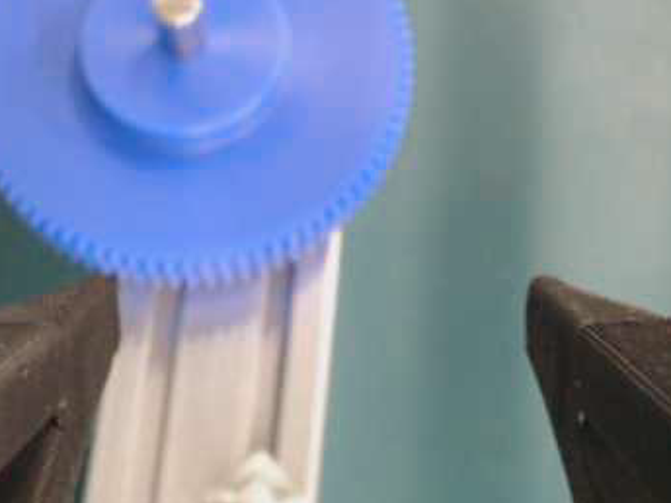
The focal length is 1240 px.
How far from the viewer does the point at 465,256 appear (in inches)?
15.10

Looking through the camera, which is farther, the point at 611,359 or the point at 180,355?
the point at 180,355

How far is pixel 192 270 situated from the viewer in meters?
0.34

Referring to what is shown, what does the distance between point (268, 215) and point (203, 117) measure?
32 millimetres

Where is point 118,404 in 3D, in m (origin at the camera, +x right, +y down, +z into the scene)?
(-0.061, 0.043, 0.348)

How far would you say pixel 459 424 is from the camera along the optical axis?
0.36 meters

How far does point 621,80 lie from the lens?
41.7 centimetres

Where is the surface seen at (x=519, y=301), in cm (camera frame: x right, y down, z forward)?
(5.6, 1.5, 37.6)

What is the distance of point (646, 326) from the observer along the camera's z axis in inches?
5.35

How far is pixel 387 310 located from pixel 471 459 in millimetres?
52

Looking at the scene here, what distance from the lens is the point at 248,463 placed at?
13.46 inches

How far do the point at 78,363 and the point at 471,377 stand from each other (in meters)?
0.23

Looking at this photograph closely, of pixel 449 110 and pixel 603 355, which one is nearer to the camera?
pixel 603 355

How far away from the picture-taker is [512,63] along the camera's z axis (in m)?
0.42

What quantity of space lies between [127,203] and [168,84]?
3.4 cm

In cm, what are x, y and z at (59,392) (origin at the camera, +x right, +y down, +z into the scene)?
(-3.1, 1.6, 14.0)

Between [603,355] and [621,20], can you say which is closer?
[603,355]

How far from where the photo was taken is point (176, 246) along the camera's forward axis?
0.34 metres

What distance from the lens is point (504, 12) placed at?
1.408ft

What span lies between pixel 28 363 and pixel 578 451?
0.06 m

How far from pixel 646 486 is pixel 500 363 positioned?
0.25 m
